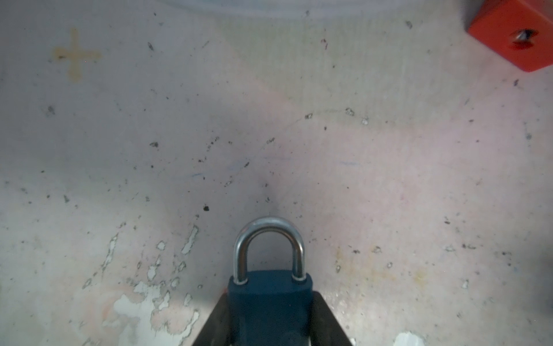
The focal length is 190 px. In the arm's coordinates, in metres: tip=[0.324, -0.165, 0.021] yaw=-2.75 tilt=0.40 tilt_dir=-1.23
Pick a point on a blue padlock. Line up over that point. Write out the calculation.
Blue padlock: at (269, 302)
Going straight down, the gripper lands at: (267, 301)
Gap right in the image: about 0.000 m
Gap up in the image: about 0.009 m
Image right, in the arm's axes = (cos(yaw), sin(yaw)) = (cos(-2.75), sin(-2.75)) = (-0.924, -0.382)
Image up, in the arm's axes = (-sin(yaw), cos(yaw)) = (0.382, -0.924)
Move = gap right * image right + gap up * image up = 0.000 * (-0.924, -0.382) + 0.009 * (0.382, -0.924) = (0.003, -0.008) m
Target = tip + move = (0.324, -0.165) + (0.003, -0.008) = (0.327, -0.173) m
Distance to move = sqrt(0.003^2 + (-0.008)^2) = 0.009 m
Already lined up (within 0.02 m)? 0.009 < 0.02, so yes
